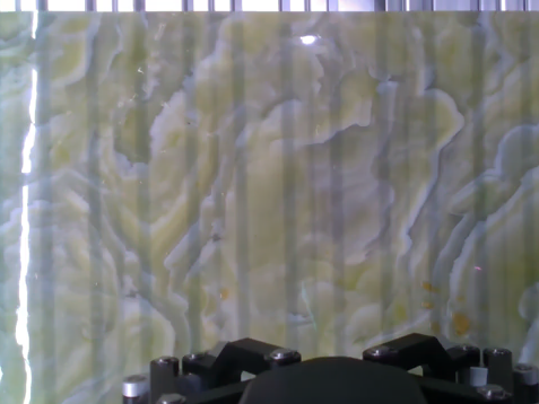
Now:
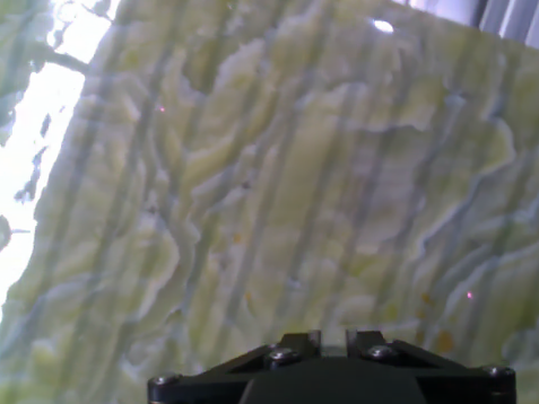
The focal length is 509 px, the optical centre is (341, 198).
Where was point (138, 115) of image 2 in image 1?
[87, 206]
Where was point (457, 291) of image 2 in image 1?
[455, 269]
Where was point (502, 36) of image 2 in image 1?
[409, 10]
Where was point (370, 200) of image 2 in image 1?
[341, 210]
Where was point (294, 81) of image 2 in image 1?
[228, 121]
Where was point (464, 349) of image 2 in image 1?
[483, 323]
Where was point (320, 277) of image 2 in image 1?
[318, 301]
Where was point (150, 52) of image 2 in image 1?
[79, 141]
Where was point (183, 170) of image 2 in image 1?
[149, 245]
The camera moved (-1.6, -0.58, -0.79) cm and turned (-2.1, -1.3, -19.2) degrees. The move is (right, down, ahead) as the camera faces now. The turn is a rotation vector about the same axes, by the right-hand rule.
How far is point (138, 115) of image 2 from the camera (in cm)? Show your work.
In image 1: (87, 206)
Lens distortion: small
With the camera's turn undone = (87, 206) rotated by (2.1, 1.3, 19.2) degrees = (115, 106)
Parallax in x = 115 - 138 = -23 px
Pixels from centre = 115 - 341 = -226 px
Depth = (focal length * move right - pixels from centre * move ahead) / parallax = (509 * (-1.6) - (-226) * (-0.79)) / (-23) = (-814.4 - 178.54) / (-23) = -992.94 / (-23) = 43.2 cm
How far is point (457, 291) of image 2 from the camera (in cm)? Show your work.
In image 1: (455, 269)
Lens distortion: small
With the camera's turn undone = (455, 269) rotated by (2.1, 1.3, 19.2) degrees = (440, 286)
Parallax in x = 440 - 457 = -17 px
Pixels from centre = 440 - 341 = 99 px
Depth = (focal length * move right - pixels from centre * move ahead) / parallax = (509 * (-1.6) - 99 * (-0.79)) / (-17) = (-814.4 - (-78.21)) / (-17) = -736.19 / (-17) = 43.3 cm
